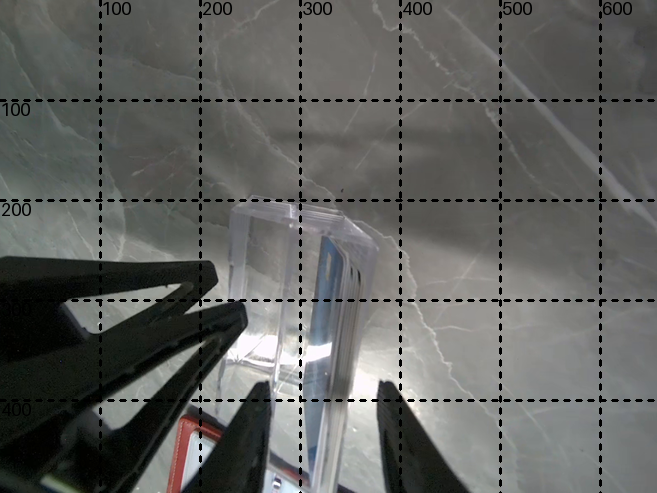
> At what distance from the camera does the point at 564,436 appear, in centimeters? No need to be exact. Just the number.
15
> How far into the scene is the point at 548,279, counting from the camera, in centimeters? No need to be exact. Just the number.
14
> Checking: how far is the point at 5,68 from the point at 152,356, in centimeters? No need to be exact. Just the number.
26
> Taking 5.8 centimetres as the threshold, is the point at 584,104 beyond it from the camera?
yes
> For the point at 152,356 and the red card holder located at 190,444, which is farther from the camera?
red card holder located at 190,444
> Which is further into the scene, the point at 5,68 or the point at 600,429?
point at 5,68
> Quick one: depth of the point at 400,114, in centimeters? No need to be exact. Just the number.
14
